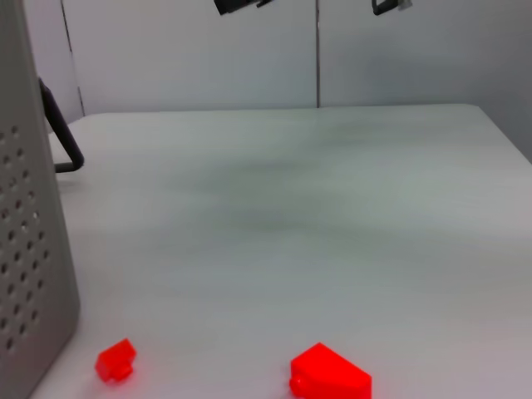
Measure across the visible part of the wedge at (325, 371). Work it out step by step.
Real size ≈ 3.2 cm
Opposite edges: (291, 371), (364, 371)
Apparent size = 364 - 291 = 73 px
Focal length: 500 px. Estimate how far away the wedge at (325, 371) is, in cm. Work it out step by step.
Distance = focal length × real size / apparent size = 500 × 3.2 / 73 = 21.9 cm
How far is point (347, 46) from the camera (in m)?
0.729
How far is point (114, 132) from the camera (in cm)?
70.6
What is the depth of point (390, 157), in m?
0.525
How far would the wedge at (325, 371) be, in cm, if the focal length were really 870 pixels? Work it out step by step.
Distance = focal length × real size / apparent size = 870 × 3.2 / 73 = 38.1 cm
